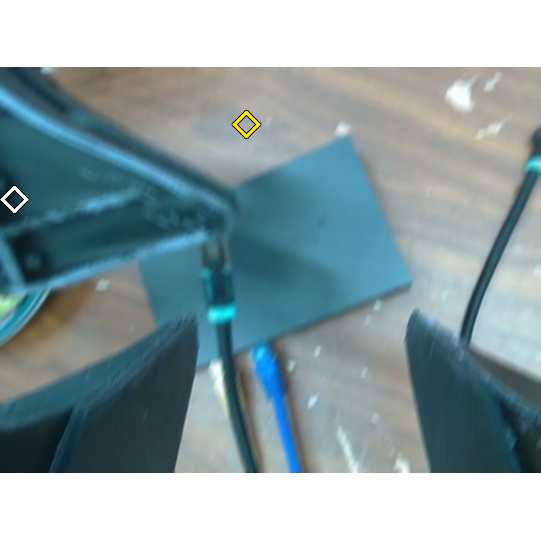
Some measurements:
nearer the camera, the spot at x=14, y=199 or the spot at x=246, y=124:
the spot at x=14, y=199
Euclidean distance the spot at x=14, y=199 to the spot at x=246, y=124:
7.8 inches
